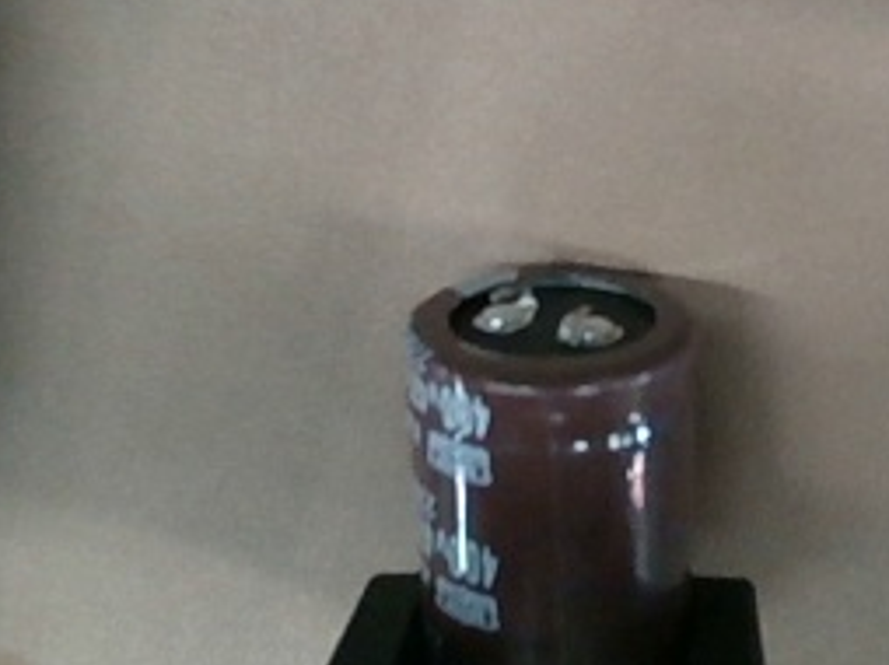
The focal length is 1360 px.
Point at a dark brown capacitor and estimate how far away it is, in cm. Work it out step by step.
Pixel: (547, 369)
Edge pixels: (425, 579), (687, 579)
Size in pixels = 687 - 425 = 262 px
True size ~ 2.7 cm
Distance = focal length * true size / size in pixels = 1360 * 2.7 / 262 = 14.0 cm
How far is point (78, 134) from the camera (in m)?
0.157
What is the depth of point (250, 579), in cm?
18.0
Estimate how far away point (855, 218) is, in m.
0.143
